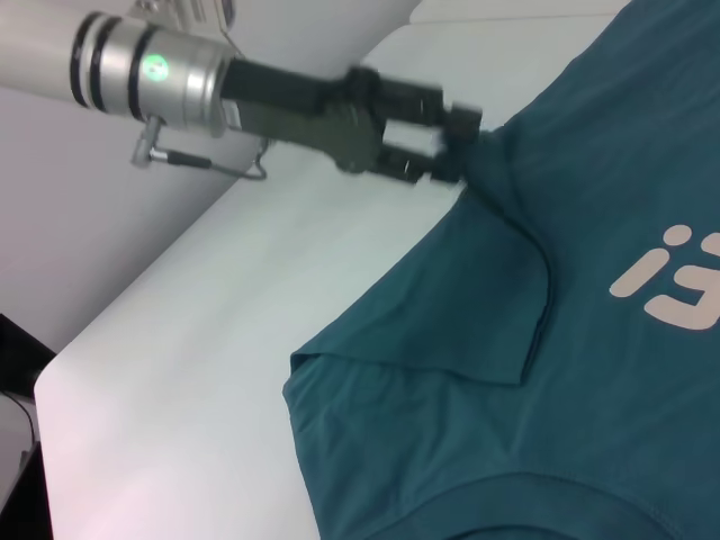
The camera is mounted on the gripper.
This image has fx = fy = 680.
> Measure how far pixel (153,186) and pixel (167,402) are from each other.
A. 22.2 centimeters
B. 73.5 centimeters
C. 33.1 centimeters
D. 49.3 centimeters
C
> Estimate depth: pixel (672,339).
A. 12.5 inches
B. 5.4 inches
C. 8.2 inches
A
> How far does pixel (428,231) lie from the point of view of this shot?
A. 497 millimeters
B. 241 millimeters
A
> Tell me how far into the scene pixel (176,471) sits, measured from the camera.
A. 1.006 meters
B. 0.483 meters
B
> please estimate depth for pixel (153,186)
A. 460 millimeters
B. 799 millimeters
B
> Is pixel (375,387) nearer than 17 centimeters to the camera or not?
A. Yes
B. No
B
